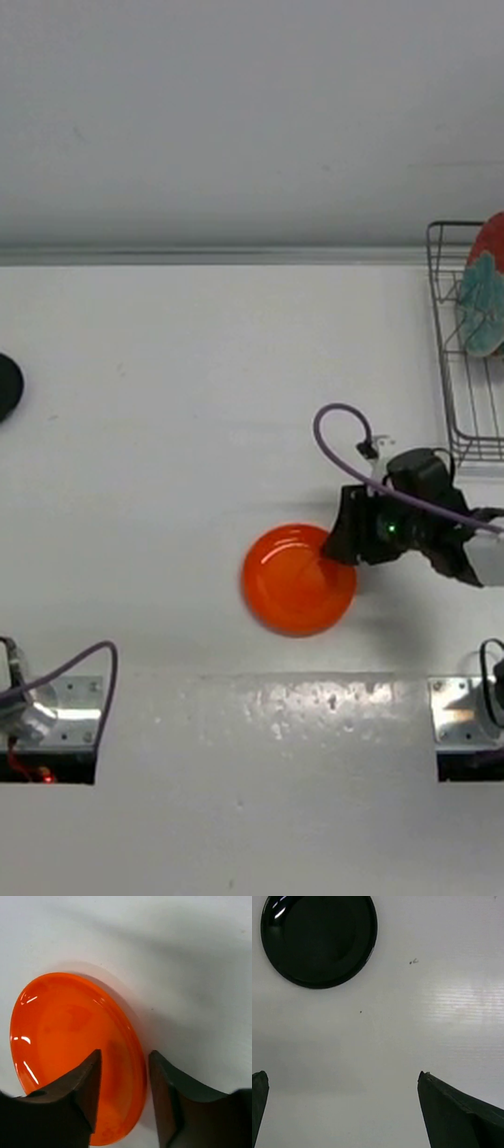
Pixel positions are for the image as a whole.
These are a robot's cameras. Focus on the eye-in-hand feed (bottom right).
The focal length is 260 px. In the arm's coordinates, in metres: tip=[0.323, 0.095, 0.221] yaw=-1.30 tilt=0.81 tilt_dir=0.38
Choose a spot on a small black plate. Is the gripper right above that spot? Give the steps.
Small black plate: pixel (319, 934)
Spot straight below the gripper: (365, 1049)
Offset right in the picture ≈ -0.058 m
Offset up in the picture ≈ 0.150 m
Picture right, in the arm's axes = (cos(yaw), sin(yaw)) = (cos(-1.30), sin(-1.30)) = (0.267, -0.964)
Picture up, in the arm's axes = (-sin(yaw), cos(yaw)) = (0.964, 0.267)
Move = offset right · picture right + offset up · picture up = -0.058 · (0.267, -0.964) + 0.150 · (0.964, 0.267) = (0.129, 0.096) m
Target = tip + move = (0.323, 0.095) + (0.129, 0.096) = (0.452, 0.191) m
Distance to move = √(0.129² + 0.096²) = 0.161 m
Lined up (within 0.02 m)? 0.161 ≥ 0.02, so no
